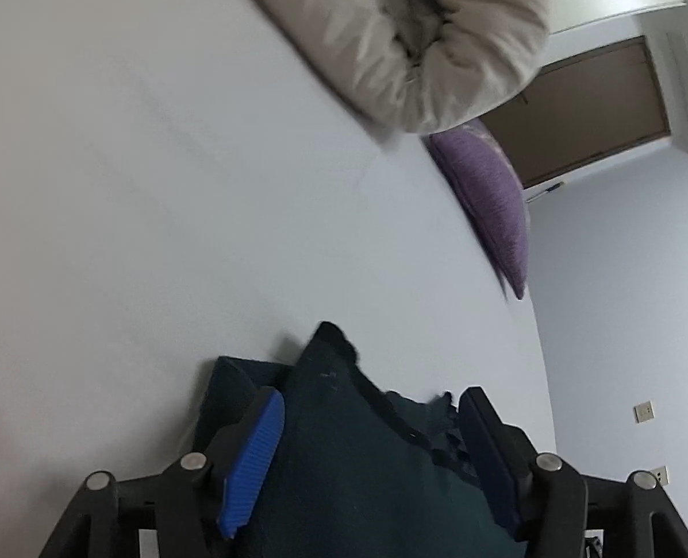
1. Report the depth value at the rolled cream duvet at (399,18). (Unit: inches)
14.3 inches.
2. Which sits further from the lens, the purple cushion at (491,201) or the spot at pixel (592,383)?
The spot at pixel (592,383).
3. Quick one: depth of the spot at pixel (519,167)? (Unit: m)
2.518 metres.
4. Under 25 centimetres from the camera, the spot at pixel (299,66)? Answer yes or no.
No.
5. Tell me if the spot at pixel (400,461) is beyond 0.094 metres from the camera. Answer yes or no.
Yes.
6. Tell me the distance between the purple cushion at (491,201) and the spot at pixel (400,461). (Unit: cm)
62.1 centimetres.
